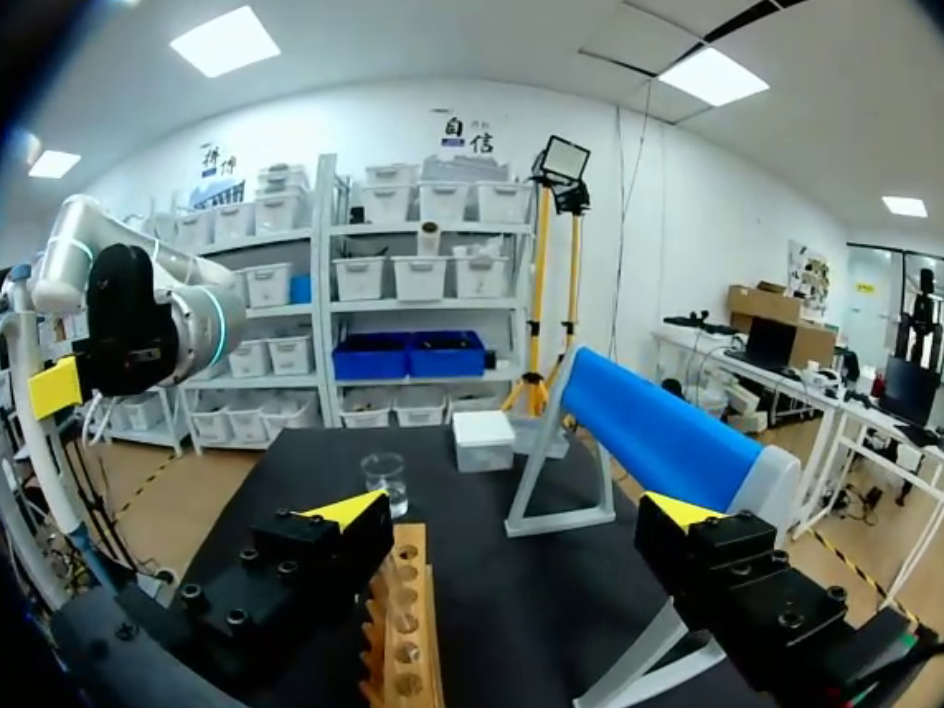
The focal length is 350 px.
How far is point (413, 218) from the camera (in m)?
1.861
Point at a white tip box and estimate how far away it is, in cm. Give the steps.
Location: (482, 438)
Edges: (455, 442), (516, 440)
Span in pixels = √((516 − 455)² + (442 − 440)²) = 61 px
True span ≈ 10.8 cm
Distance from the camera = focal length × true span / span in pixels = 350 × 10.8 / 61 = 62.0 cm
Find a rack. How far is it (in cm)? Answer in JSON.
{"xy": [406, 649], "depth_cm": 19.6}
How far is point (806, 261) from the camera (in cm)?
303.5
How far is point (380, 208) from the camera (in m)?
1.671
